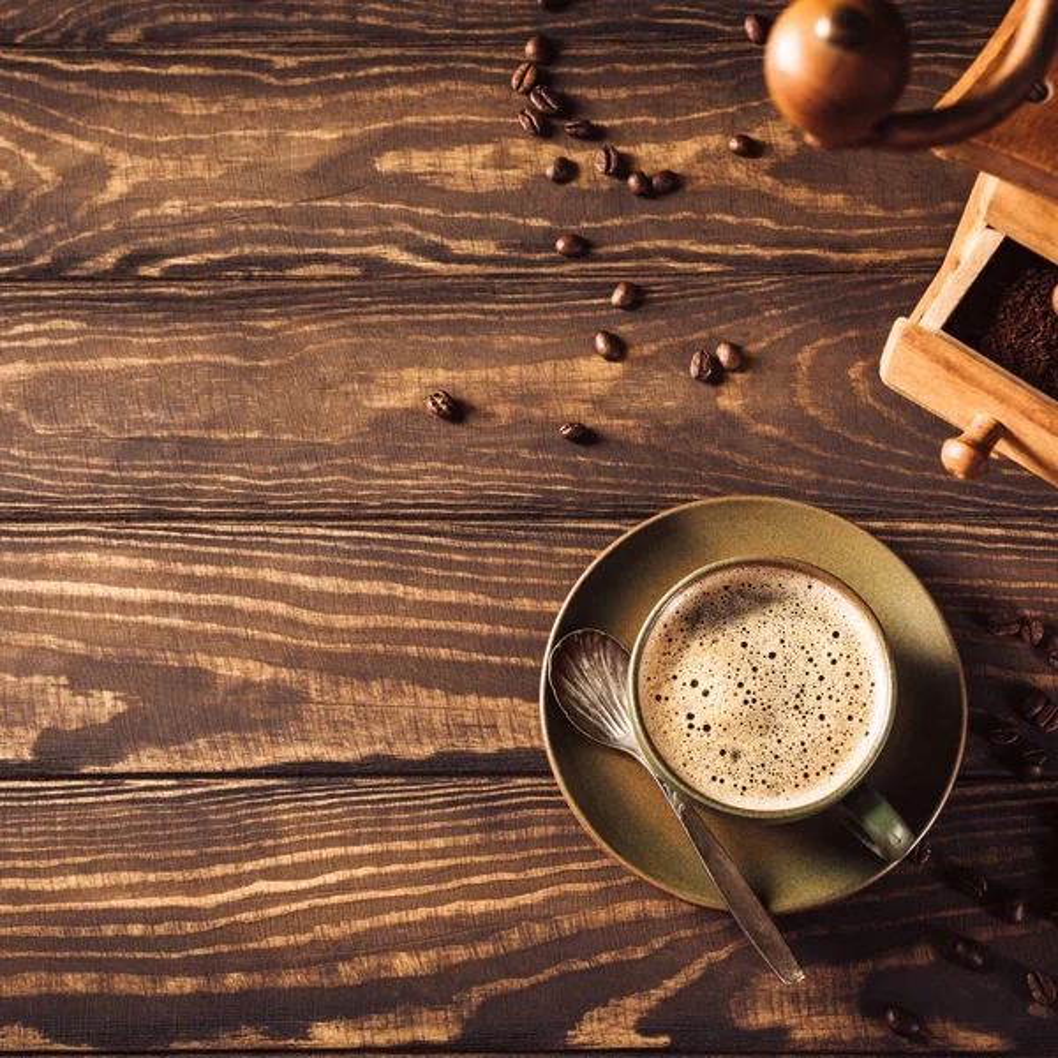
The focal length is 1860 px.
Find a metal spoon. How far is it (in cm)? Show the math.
Pixel: (610, 723)
Opposite edges: (561, 639), (797, 981)
Size in the image = sqrt((797 - 561)^2 + (981 - 639)^2) = 416 px
Real size ≈ 13.8 cm
Depth = focal length * real size / size in the image = 1860 * 13.8 / 416 = 61.7 cm
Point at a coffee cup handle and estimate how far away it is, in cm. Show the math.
Pixel: (877, 822)
Opposite edges: (849, 794), (905, 854)
Size in the image = sqrt((905 - 849)^2 + (854 - 794)^2) = 82 px
Real size ≈ 2.6 cm
Depth = focal length * real size / size in the image = 1860 * 2.6 / 82 = 59.0 cm
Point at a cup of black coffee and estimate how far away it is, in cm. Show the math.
Pixel: (767, 695)
Opposite edges: (672, 589), (908, 847)
Size in the image = sqrt((908 - 672)^2 + (847 - 589)^2) = 350 px
Real size ≈ 11.4 cm
Depth = focal length * real size / size in the image = 1860 * 11.4 / 350 = 60.6 cm
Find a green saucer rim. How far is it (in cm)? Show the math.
Pixel: (547, 692)
Opposite edges: (551, 632), (953, 783)
Size in the image = sqrt((953 - 551)^2 + (783 - 632)^2) = 429 px
Real size ≈ 14.2 cm
Depth = focal length * real size / size in the image = 1860 * 14.2 / 429 = 61.6 cm
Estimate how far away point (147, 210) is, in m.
0.680
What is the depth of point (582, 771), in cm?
61.9
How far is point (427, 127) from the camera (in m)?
0.679
